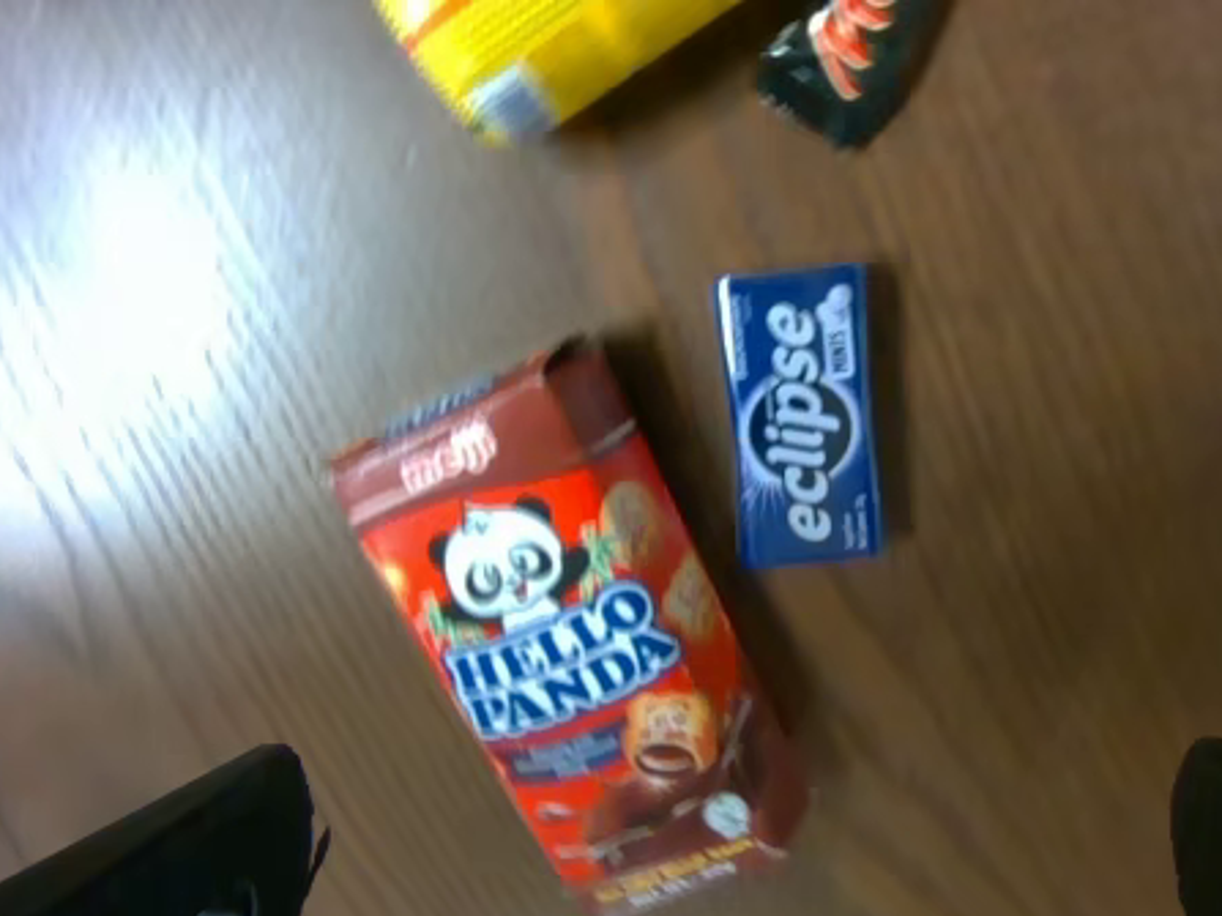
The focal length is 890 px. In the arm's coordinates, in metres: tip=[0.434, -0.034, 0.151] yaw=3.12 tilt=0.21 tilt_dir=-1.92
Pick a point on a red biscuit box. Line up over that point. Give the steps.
Red biscuit box: pixel (569, 657)
Spot straight below the gripper: (690, 482)
Offset right in the image ~ -0.031 m
Offset up in the image ~ -0.035 m
Image right, in the arm's axes = (cos(yaw), sin(yaw)) = (cos(3.12), sin(3.12)) = (-1.000, 0.022)
Image up, in the arm's axes = (-sin(yaw), cos(yaw)) = (-0.022, -1.000)
Move = offset right * image right + offset up * image up = -0.031 * (-1.000, 0.022) + (-0.035) * (-0.022, -1.000) = (0.032, 0.034) m
New position = tip + move = (0.434, -0.034) + (0.032, 0.034) = (0.466, 0.000) m
Length of the move = sqrt(0.032**2 + 0.034**2) = 0.047 m
Lined up before moving (within 0.02 m)? 0.047 >= 0.02, so no
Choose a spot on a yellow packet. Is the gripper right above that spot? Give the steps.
Yellow packet: pixel (569, 56)
Spot straight below the gripper: (690, 482)
Offset right in the image ~ -0.026 m
Offset up in the image ~ 0.101 m
Image right, in the arm's axes = (cos(yaw), sin(yaw)) = (cos(3.12), sin(3.12)) = (-1.000, 0.022)
Image up, in the arm's axes = (-sin(yaw), cos(yaw)) = (-0.022, -1.000)
Move = offset right * image right + offset up * image up = -0.026 * (-1.000, 0.022) + 0.101 * (-0.022, -1.000) = (0.024, -0.102) m
New position = tip + move = (0.434, -0.034) + (0.024, -0.102) = (0.458, -0.136) m
Length of the move = sqrt(0.024**2 + (-0.102)**2) = 0.105 m
Lined up (within 0.02 m)? 0.105 >= 0.02, so no
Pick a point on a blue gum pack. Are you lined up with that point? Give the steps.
Blue gum pack: pixel (802, 411)
Spot straight below the gripper: (690, 482)
Offset right in the image ~ 0.027 m
Offset up in the image ~ 0.024 m
Image right, in the arm's axes = (cos(yaw), sin(yaw)) = (cos(3.12), sin(3.12)) = (-1.000, 0.022)
Image up, in the arm's axes = (-sin(yaw), cos(yaw)) = (-0.022, -1.000)
Move = offset right * image right + offset up * image up = 0.027 * (-1.000, 0.022) + 0.024 * (-0.022, -1.000) = (-0.028, -0.023) m
New position = tip + move = (0.434, -0.034) + (-0.028, -0.023) = (0.406, -0.057) m
Length of the move = sqrt((-0.028)**2 + (-0.023)**2) = 0.036 m
Lined up (within 0.02 m)? 0.036 >= 0.02, so no
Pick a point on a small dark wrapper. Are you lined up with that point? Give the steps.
Small dark wrapper: pixel (851, 50)
Spot straight below the gripper: (690, 482)
Offset right in the image ~ 0.039 m
Offset up in the image ~ 0.110 m
Image right, in the arm's axes = (cos(yaw), sin(yaw)) = (cos(3.12), sin(3.12)) = (-1.000, 0.022)
Image up, in the arm's axes = (-sin(yaw), cos(yaw)) = (-0.022, -1.000)
Move = offset right * image right + offset up * image up = 0.039 * (-1.000, 0.022) + 0.110 * (-0.022, -1.000) = (-0.041, -0.109) m
New position = tip + move = (0.434, -0.034) + (-0.041, -0.109) = (0.393, -0.143) m
Length of the move = sqrt((-0.041)**2 + (-0.109)**2) = 0.116 m
Lined up (within 0.02 m)? 0.116 >= 0.02, so no
